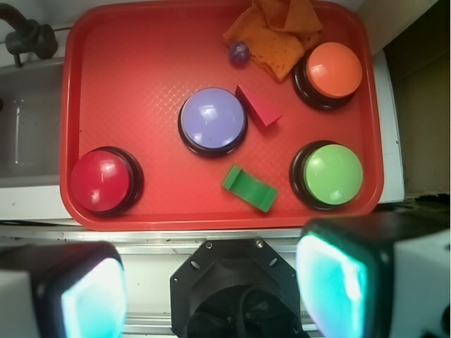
<question>Which would hide a smaller part of the camera image when carried close to the lens, the ball or the purple button at (x=211, y=122)?</question>
<answer>The ball</answer>
<question>If you read the image row by row starting at the bottom edge, which of the wedge or the ball comes up first?</question>
<answer>The wedge</answer>
<question>Centered and lined up on top of the purple button at (x=211, y=122), would the ball extend past both ends of it?</question>
<answer>No</answer>
